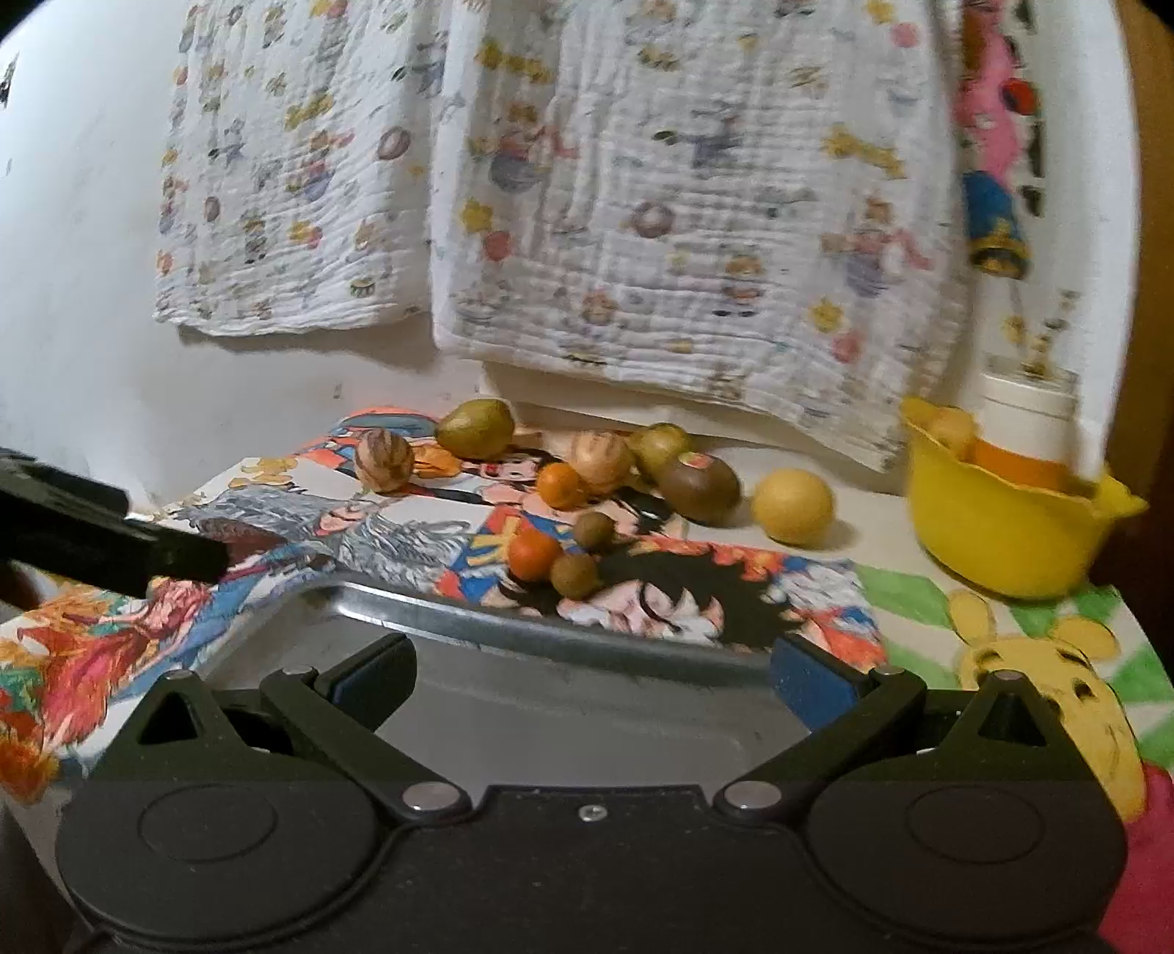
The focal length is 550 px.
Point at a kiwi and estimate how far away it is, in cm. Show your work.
Location: (698, 481)
Endpoints: (673, 459), (729, 515)
Size in the image = sqrt((729 - 673)**2 + (515 - 459)**2) = 79 px
Real size ~ 5.9 cm
Depth = focal length * real size / size in the image = 550 * 5.9 / 79 = 41.1 cm
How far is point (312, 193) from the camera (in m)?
0.477
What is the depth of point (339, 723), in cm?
7.0
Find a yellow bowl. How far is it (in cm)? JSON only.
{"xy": [999, 529], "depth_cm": 29.1}
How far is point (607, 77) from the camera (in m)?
0.364
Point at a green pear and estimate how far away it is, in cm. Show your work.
Location: (475, 426)
Endpoints: (435, 435), (515, 426)
Size in the image = sqrt((515 - 435)**2 + (435 - 426)**2) = 81 px
Real size ~ 7.4 cm
Depth = focal length * real size / size in the image = 550 * 7.4 / 81 = 50.2 cm
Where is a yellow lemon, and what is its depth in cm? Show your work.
Location: (793, 507)
Endpoints: (780, 544), (807, 471)
Size in the image = sqrt((807 - 780)**2 + (544 - 471)**2) = 78 px
Real size ~ 5.6 cm
Depth = focal length * real size / size in the image = 550 * 5.6 / 78 = 39.5 cm
